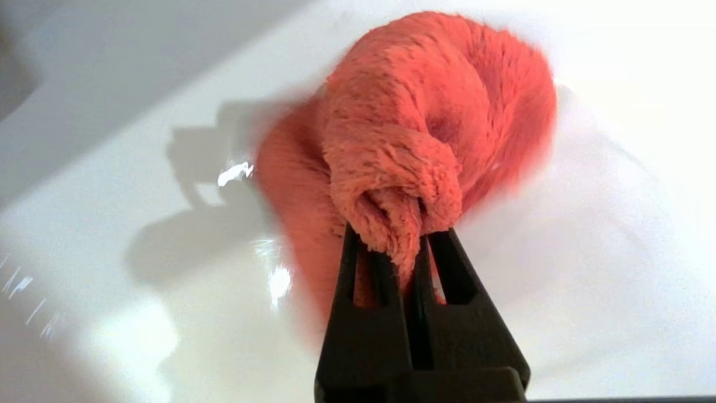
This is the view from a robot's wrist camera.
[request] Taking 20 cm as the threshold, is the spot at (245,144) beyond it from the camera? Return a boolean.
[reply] false
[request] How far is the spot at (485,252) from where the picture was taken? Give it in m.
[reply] 0.170
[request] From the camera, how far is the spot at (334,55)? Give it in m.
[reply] 0.158
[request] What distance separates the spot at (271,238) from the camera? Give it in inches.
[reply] 7.2
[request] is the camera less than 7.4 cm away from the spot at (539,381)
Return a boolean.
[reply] false
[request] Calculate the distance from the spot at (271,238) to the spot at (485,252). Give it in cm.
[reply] 10.1
